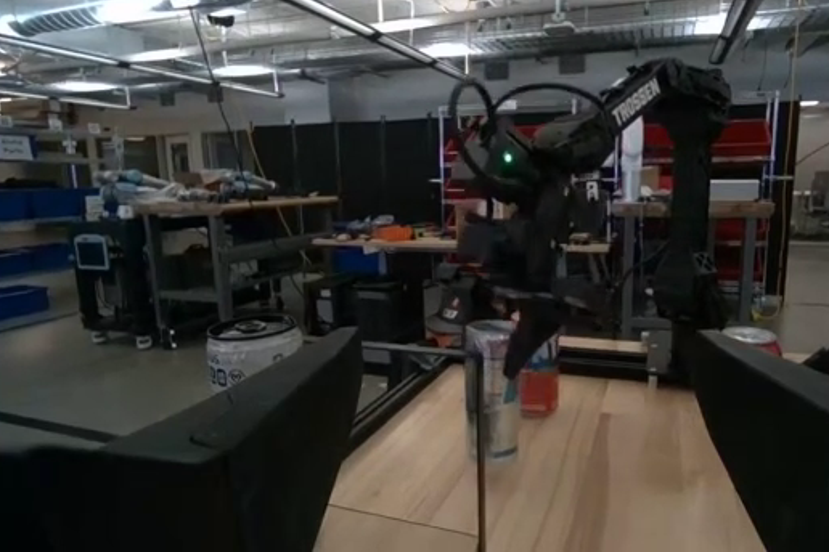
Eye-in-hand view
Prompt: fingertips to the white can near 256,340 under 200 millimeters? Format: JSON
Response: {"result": false}

